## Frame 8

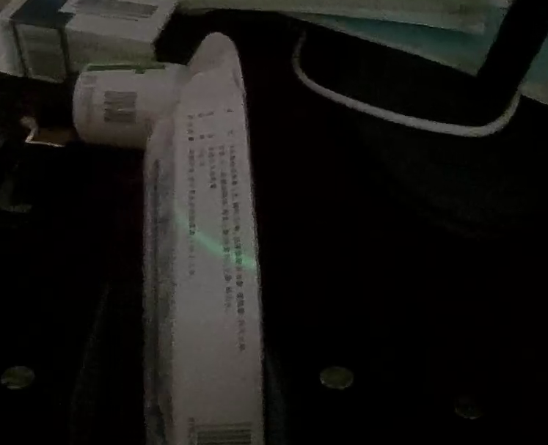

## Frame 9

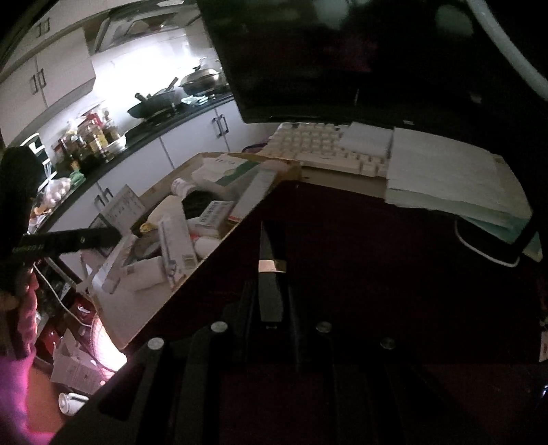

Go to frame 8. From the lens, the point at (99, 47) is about 15.8 cm away.
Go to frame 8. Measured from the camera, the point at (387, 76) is 16.7 cm away.
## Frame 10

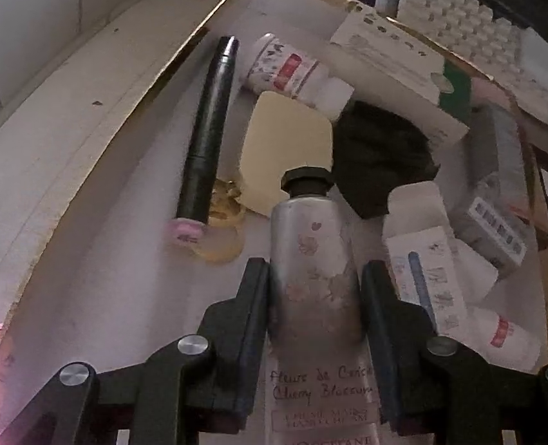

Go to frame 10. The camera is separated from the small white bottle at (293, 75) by 19.6 cm.
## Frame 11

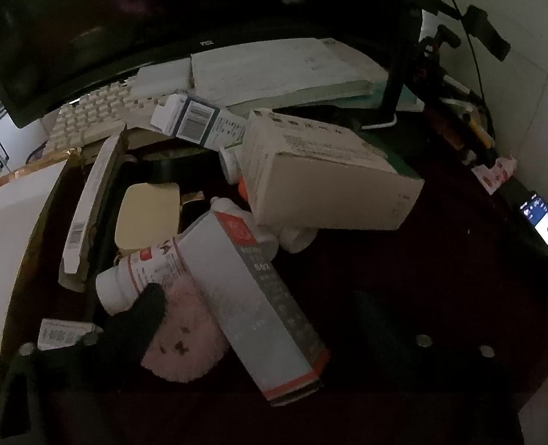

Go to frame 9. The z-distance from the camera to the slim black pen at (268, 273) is 11.6 cm.
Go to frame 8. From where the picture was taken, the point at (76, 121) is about 14.7 cm away.
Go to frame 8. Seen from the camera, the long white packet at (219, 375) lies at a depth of 7.8 cm.
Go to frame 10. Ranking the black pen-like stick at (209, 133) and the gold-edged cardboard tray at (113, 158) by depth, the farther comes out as the black pen-like stick.
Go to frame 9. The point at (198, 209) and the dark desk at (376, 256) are 21.9 cm apart.
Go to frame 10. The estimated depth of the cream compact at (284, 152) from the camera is 18.2 cm.
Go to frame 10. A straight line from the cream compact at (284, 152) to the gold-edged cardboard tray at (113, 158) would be 7.8 cm long.
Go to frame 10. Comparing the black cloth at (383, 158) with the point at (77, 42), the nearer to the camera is the black cloth at (383, 158).
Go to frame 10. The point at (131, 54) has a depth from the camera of 114.1 cm.
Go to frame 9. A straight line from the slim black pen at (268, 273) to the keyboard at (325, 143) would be 28.2 cm long.
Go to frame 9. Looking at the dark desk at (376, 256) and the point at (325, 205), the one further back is the point at (325, 205).
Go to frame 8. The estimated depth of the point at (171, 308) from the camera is 8.4 cm.
